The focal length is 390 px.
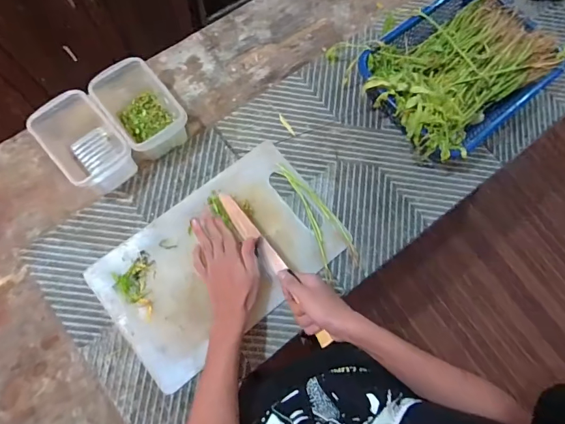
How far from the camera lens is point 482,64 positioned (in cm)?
72.2

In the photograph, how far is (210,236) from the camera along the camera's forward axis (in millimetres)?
641

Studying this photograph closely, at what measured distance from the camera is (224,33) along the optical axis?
0.808 metres

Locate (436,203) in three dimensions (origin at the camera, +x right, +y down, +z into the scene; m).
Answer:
(0.286, -0.016, 0.712)

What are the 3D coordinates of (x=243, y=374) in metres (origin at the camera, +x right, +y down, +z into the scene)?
(-0.063, 0.262, 0.626)

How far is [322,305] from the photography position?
1.787 feet

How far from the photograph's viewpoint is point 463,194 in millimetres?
725

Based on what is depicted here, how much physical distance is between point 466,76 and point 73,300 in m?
0.803

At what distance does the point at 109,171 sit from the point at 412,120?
507 millimetres

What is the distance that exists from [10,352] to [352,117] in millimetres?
719

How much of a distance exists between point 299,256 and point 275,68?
388 millimetres

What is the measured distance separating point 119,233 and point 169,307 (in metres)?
0.159

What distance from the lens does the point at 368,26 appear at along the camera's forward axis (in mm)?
818

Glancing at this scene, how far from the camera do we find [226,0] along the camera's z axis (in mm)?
1435

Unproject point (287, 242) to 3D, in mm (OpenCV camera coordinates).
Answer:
(8, 53, 681)

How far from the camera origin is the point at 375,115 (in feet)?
2.474

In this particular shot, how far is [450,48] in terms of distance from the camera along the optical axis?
29.21 inches

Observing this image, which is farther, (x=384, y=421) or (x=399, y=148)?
(x=399, y=148)

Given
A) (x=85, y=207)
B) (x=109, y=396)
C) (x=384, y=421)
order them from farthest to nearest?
(x=85, y=207), (x=109, y=396), (x=384, y=421)

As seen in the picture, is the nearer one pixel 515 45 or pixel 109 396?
pixel 109 396

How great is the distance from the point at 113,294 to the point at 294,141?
41.5 centimetres

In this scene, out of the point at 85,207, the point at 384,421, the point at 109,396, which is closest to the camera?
the point at 384,421
